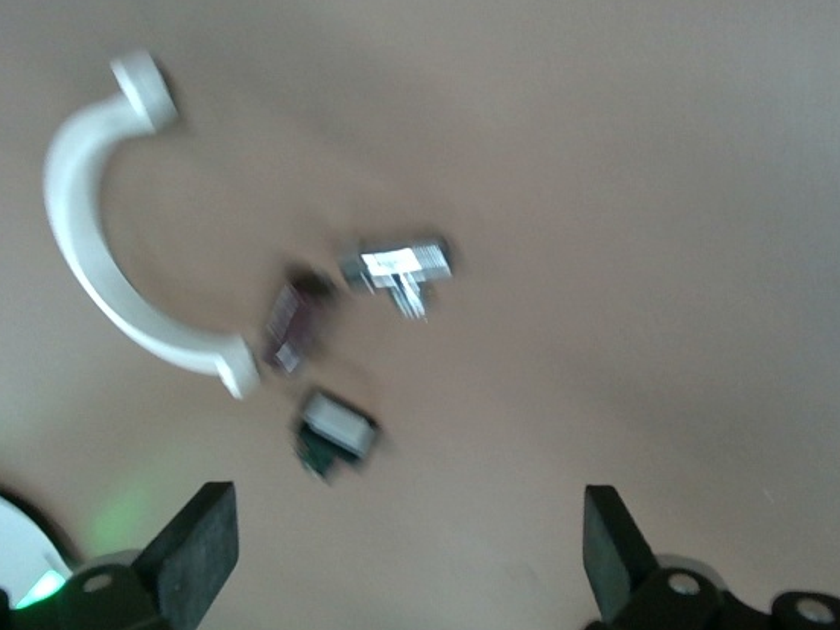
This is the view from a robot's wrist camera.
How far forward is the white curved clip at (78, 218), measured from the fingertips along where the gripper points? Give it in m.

0.197 meters

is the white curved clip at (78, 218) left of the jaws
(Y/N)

Y

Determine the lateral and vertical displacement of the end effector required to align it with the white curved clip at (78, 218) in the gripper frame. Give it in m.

left 0.213 meters, up 0.091 meters

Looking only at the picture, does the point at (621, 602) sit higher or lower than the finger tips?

lower

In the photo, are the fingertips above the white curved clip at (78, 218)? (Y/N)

N

